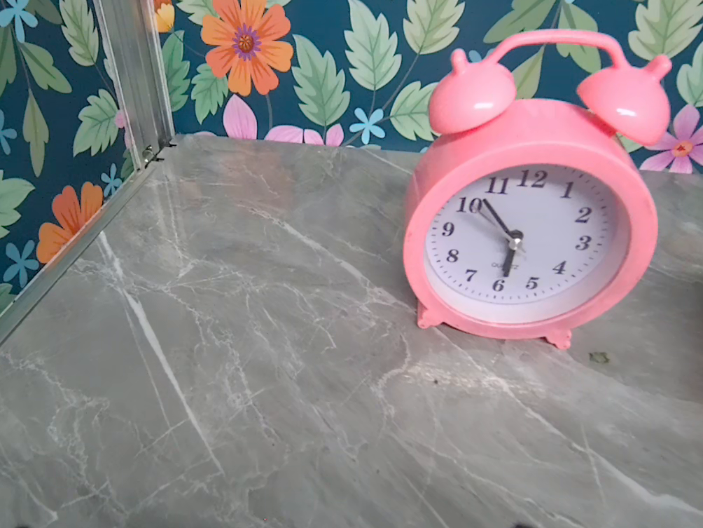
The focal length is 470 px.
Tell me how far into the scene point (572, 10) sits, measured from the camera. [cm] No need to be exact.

About 39 cm.

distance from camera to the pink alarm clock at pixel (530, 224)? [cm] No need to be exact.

Close to 24 cm.

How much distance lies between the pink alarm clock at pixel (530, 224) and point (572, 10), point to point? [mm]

approx 232 mm

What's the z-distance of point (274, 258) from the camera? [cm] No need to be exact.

31 cm.

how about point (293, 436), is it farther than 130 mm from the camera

yep

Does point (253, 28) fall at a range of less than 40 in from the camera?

yep

